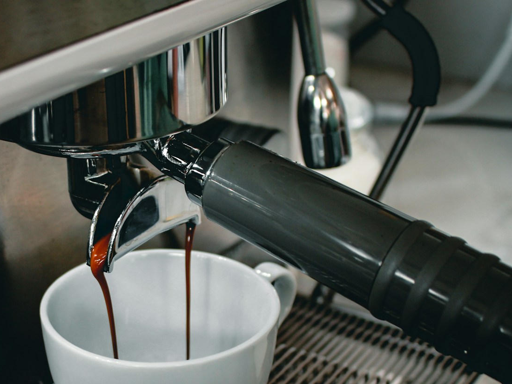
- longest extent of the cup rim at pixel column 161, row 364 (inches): 3.2
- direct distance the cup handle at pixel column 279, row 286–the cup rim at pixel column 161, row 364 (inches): 3.7
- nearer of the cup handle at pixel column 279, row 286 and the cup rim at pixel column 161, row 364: cup rim
